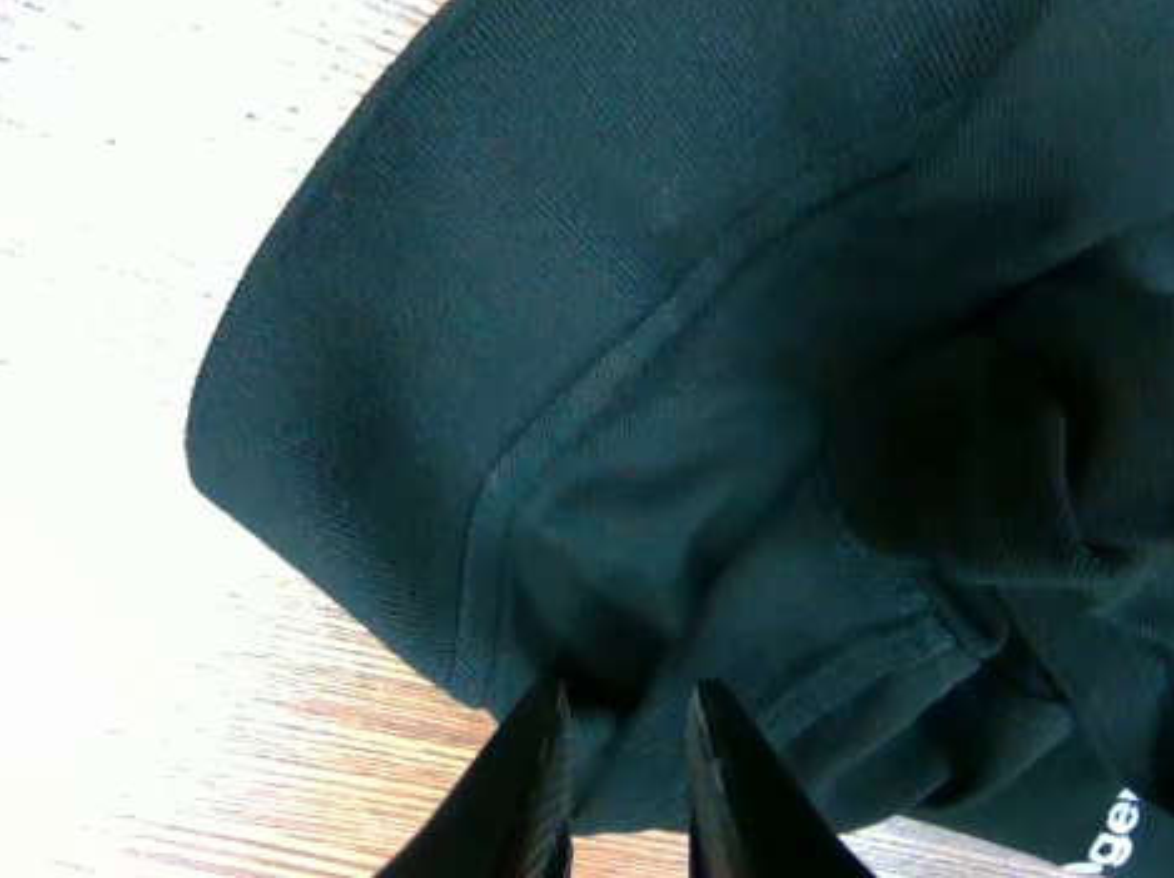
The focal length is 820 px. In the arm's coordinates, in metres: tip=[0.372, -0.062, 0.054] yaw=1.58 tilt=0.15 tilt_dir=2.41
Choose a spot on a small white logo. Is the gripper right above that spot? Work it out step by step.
Small white logo: pixel (1127, 806)
Spot straight below the gripper: (604, 521)
Gap right in the image ≈ 0.114 m
Gap up in the image ≈ -0.073 m
Image right, in the arm's axes = (cos(yaw), sin(yaw)) = (cos(1.58), sin(1.58)) = (-0.009, 1.000)
Image up, in the arm's axes = (-sin(yaw), cos(yaw)) = (-1.000, -0.009)
Move = gap right · image right + gap up · image up = 0.114 · (-0.009, 1.000) + (-0.073) · (-1.000, -0.009) = (0.072, 0.115) m
Goal = tip + move = (0.372, -0.062) + (0.072, 0.115) = (0.444, 0.053) m
Distance to move = √(0.072² + 0.115²) = 0.136 m
Lined up (within 0.02 m)? 0.136 ≥ 0.02, so no
